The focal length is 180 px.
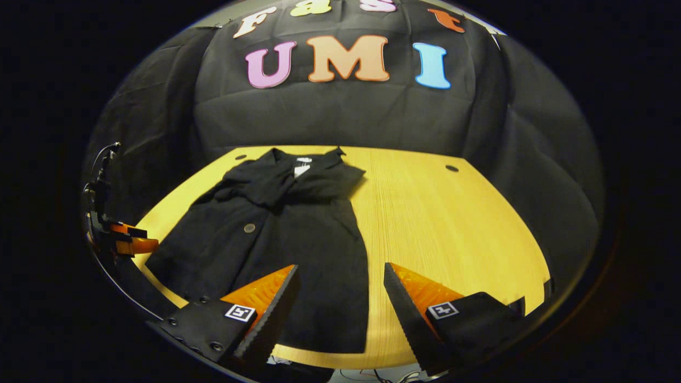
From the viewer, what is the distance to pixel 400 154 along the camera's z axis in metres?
0.706

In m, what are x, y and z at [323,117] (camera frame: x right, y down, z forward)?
(-0.079, -0.404, 0.789)

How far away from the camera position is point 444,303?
0.064 metres

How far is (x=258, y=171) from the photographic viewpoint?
466mm

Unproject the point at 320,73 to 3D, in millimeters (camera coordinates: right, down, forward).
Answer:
(-88, -628, 665)

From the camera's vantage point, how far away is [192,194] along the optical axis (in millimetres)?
407

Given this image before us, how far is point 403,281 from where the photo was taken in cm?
10.5

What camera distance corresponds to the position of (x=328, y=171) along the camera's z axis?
1.375 feet

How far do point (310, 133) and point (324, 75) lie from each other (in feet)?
1.115

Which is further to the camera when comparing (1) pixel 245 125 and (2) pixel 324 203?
(1) pixel 245 125

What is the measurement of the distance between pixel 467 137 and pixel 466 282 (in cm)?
87.7

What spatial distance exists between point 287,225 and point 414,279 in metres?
0.251

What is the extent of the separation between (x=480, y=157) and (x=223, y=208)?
46.79 inches

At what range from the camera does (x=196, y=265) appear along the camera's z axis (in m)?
0.203

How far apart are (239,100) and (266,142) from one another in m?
0.338

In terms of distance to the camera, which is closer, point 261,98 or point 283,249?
point 283,249

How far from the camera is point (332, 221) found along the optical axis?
321 millimetres

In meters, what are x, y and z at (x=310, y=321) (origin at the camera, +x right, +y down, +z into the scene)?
(-0.037, 0.179, 0.162)

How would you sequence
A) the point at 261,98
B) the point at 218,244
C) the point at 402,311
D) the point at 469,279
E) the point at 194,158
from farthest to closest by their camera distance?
the point at 194,158 → the point at 261,98 → the point at 218,244 → the point at 469,279 → the point at 402,311

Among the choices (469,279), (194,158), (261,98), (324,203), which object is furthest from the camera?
(194,158)

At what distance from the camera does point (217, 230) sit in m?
0.278

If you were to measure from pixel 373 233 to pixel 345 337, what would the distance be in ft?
0.675

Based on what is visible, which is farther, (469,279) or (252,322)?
(469,279)
